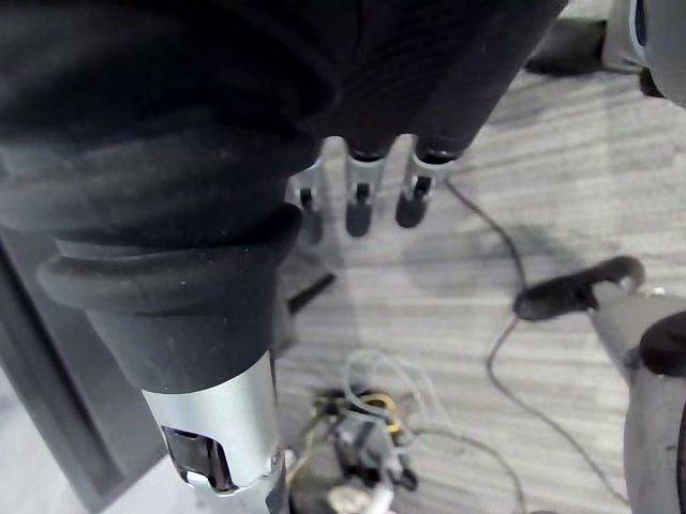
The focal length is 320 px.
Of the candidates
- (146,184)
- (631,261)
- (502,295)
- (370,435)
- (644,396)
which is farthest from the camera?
(370,435)

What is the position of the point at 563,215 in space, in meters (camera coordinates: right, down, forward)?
(0.364, -0.086, 0.507)

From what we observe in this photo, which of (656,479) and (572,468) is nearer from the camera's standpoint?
(656,479)

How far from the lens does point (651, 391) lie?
268 millimetres

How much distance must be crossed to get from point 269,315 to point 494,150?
565 mm

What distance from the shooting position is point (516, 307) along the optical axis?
1.944ft

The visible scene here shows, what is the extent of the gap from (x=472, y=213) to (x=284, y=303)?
37.1 centimetres

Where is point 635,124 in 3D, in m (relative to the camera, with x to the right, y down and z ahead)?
(0.413, -0.200, 0.431)

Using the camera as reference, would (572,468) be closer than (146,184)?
No

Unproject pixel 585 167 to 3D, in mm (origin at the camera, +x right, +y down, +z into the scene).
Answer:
(375, -153, 474)

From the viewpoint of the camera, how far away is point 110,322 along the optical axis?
56 mm

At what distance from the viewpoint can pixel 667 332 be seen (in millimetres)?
306

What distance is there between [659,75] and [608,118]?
28.2 centimetres

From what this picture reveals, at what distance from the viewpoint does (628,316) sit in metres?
0.384

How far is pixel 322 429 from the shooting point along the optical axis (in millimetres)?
976

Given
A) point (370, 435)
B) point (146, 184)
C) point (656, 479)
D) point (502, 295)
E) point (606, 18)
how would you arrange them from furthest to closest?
point (370, 435) → point (502, 295) → point (606, 18) → point (656, 479) → point (146, 184)

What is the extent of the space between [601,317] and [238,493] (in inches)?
20.52

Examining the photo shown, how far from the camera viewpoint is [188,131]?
4.3 cm

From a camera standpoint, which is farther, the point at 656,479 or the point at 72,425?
the point at 72,425

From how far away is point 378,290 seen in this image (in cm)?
72.1

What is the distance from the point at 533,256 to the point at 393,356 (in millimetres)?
371

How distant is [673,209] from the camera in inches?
17.42
